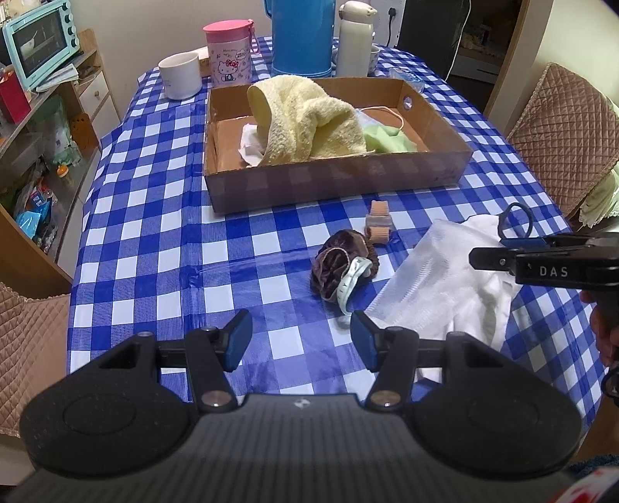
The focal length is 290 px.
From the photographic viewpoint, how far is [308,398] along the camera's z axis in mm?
61

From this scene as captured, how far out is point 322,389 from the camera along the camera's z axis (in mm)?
224

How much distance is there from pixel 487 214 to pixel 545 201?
17.9cm

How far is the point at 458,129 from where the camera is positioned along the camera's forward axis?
0.465 meters

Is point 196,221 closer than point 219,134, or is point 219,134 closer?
point 196,221

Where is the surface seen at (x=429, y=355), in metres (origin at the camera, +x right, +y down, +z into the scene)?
(0.044, 0.038, 0.086)

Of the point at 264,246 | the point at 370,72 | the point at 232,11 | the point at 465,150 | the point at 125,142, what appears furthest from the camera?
the point at 232,11

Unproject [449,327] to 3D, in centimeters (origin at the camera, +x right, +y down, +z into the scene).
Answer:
(12.8, 7.1, 21.8)

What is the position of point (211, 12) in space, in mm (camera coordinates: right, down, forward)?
(-369, -950, 851)

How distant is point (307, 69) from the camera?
1.622ft

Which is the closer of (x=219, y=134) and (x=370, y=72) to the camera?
(x=219, y=134)

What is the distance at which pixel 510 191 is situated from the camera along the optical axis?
37.6 cm

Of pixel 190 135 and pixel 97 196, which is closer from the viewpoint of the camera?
pixel 97 196

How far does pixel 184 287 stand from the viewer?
0.895 ft

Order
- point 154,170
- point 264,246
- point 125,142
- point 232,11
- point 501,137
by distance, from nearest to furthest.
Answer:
point 264,246 < point 154,170 < point 125,142 < point 501,137 < point 232,11

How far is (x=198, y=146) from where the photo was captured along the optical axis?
39.8cm

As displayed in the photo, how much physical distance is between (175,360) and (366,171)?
0.932 feet

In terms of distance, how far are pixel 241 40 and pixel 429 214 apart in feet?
1.470

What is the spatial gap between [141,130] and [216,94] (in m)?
0.153

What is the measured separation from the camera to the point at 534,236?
0.328m

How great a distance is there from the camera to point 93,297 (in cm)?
25.8

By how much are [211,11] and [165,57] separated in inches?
11.41

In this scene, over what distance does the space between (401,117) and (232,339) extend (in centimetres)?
49.7
